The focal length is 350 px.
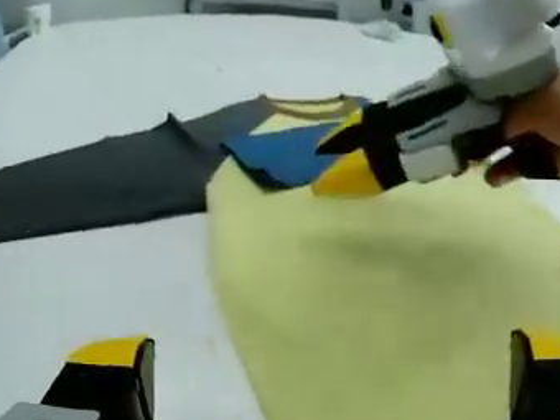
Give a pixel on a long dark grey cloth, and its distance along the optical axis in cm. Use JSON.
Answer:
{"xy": [56, 196], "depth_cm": 25.0}

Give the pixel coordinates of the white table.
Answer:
(7, 312)

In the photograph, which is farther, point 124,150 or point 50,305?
point 124,150

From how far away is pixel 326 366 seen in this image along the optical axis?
178 millimetres

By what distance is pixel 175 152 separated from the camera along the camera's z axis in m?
0.318

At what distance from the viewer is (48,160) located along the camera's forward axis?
28.5 cm

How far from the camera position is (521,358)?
8.1 centimetres

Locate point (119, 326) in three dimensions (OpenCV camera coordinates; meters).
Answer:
(-0.094, 0.068, 0.180)

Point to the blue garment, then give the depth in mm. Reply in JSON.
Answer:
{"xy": [287, 150], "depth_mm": 339}

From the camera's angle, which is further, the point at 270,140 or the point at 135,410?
the point at 270,140

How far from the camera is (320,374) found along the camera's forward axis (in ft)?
0.569

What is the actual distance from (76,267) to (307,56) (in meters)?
0.595

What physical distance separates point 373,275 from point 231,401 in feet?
0.416

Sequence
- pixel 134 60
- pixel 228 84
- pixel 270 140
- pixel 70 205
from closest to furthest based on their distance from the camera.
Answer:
1. pixel 70 205
2. pixel 270 140
3. pixel 228 84
4. pixel 134 60

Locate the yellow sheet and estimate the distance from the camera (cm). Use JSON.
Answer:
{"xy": [402, 328], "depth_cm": 19.9}

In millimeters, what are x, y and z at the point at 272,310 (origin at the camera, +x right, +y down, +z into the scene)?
(-5, 60, 204)

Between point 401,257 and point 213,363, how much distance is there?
0.153 meters

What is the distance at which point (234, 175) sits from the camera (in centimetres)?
30.1

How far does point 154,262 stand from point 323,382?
12.9 centimetres

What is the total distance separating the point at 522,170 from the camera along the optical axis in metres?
0.210

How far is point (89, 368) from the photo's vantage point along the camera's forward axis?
8.2 cm
